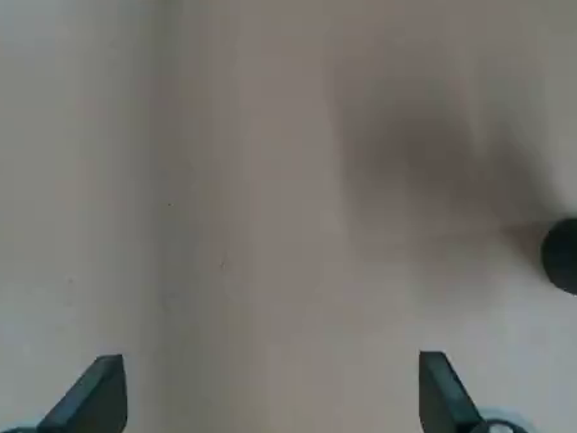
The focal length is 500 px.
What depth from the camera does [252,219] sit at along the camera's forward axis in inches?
25.01

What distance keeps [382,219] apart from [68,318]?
412mm

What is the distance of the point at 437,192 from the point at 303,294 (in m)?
0.215

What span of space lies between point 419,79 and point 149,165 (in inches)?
14.45

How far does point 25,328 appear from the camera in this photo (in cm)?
63.7

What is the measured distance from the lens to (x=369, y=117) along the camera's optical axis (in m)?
0.635

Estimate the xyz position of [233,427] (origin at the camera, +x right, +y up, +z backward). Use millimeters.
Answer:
(-68, -258, -630)

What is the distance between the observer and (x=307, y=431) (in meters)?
0.629

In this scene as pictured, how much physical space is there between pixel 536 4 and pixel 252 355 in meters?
0.590

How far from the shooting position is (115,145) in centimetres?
64.1

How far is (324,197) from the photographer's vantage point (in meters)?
0.634

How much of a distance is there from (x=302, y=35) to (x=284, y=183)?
7.75 inches

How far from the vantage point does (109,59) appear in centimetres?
64.4

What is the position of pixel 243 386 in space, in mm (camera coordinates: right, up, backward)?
(-55, -209, -631)

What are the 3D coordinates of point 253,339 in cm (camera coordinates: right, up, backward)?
(-4.3, -15.3, -63.2)

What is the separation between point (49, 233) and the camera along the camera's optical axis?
640mm

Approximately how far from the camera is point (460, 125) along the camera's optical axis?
633 millimetres

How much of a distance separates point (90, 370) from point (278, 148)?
1.701 ft
